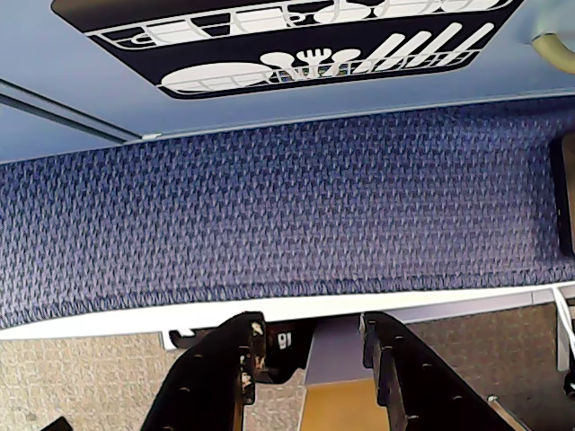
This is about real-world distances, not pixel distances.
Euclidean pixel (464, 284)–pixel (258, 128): 13.0 cm
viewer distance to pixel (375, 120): 29.0 cm
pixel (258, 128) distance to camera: 29.2 cm
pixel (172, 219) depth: 29.6 cm
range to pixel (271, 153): 29.1 cm
